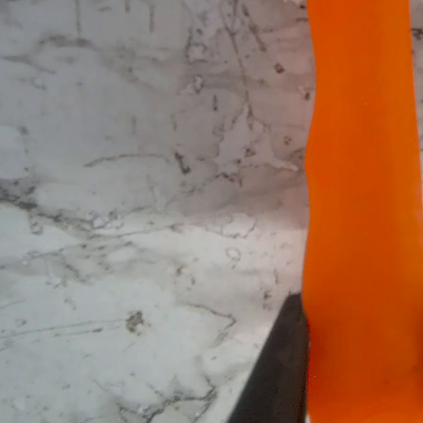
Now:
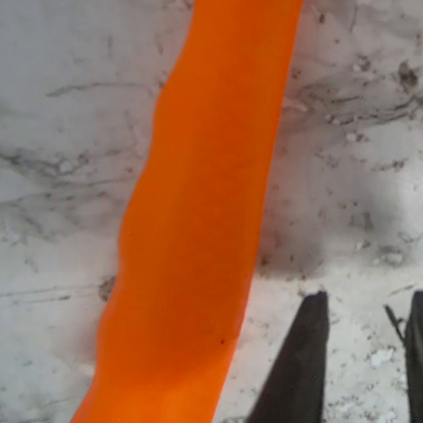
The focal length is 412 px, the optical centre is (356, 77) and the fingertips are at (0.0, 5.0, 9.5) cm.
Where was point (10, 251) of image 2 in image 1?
[53, 292]
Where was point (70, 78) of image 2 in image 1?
[102, 151]
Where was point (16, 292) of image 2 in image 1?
[57, 326]
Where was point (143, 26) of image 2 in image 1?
[160, 108]
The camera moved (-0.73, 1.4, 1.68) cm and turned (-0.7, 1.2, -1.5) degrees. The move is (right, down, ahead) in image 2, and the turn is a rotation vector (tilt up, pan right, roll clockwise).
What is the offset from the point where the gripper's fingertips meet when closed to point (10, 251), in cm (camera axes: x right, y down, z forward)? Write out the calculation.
Same point in image 1: (53, 292)
Lens distortion: small, but non-square pixels can throw off triangulation
Depth by eye ≈ 9.5 cm
Right of the camera ≈ -8.0 cm
Down from the camera ≈ 3.7 cm
From the fingertips = (right, down, depth) - fingertips = (-8.0, 3.7, 9.5) - (0.0, 5.0, 9.5) = (-8.0, -1.3, 0.0) cm
If I closed now, would that point be between the fingertips? no
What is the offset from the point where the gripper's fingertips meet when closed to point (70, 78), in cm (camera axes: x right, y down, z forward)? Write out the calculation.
Same point in image 1: (102, 151)
Lens distortion: small, but non-square pixels can throw off triangulation
Depth by eye ≈ 8.3 cm
Right of the camera = (x - centre x) × depth / focal length = (70 - 356) × 8.3 / 412 = -5.8 cm
Down from the camera = (y - centre y) × depth / focal length = (78 - 77) × 8.3 / 412 = 0.0 cm
From the fingertips = (right, down, depth) - fingertips = (-5.8, 0.0, 8.3) - (0.0, 5.0, 9.5) = (-5.8, -5.0, -1.2) cm
If I closed now, would that point be between the fingertips? no
